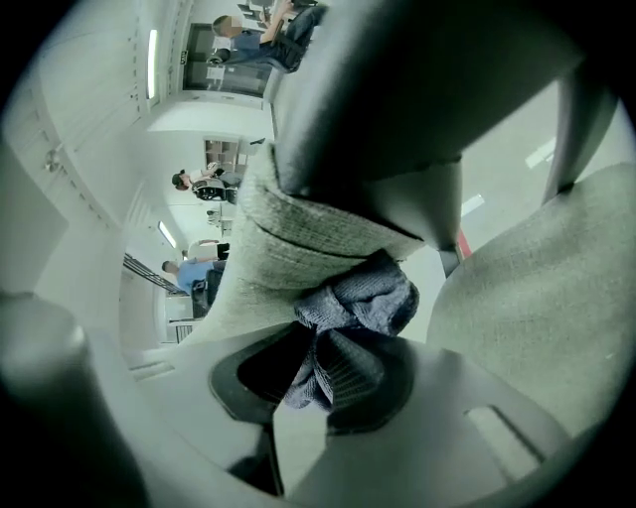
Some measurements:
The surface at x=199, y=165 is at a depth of 207.1 cm.
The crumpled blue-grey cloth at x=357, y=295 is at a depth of 8.6 cm.
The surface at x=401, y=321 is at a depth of 7.8 cm.
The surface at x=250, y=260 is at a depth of 6.6 cm.
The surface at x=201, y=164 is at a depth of 207.1 cm.
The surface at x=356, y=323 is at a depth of 8.6 cm.
